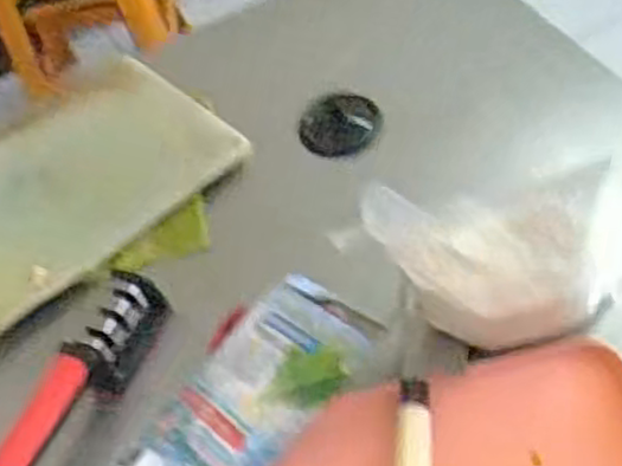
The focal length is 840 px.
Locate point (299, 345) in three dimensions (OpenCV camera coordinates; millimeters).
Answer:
(-8, 82, 610)

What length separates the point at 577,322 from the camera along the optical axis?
0.616m

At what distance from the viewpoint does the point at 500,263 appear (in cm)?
58.9

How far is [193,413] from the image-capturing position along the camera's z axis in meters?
0.607

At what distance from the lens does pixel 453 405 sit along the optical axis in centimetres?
63.4

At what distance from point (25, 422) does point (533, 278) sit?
0.379 meters

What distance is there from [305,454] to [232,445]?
5.3 cm

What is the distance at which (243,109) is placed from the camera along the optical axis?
0.984 meters

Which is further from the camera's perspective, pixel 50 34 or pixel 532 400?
pixel 50 34

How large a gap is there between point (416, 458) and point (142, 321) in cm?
25.4

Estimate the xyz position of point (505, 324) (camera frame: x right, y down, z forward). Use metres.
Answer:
(0.139, 0.066, 0.589)

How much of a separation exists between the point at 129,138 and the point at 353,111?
8.29 inches

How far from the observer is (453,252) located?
23.36 inches

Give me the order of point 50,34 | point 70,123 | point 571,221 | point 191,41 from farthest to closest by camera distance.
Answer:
point 50,34
point 191,41
point 70,123
point 571,221

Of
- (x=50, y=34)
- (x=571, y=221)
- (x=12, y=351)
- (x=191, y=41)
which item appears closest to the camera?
(x=571, y=221)

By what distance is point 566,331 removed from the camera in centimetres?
61.4

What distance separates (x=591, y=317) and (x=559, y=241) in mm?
97

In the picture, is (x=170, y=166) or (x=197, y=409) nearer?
(x=197, y=409)

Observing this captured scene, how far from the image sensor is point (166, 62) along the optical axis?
3.520ft

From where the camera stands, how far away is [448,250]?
1.945 ft

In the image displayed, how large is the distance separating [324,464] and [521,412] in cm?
15.1

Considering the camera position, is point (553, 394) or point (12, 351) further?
point (12, 351)

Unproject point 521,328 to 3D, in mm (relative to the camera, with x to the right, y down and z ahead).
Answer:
(152, 69, 594)
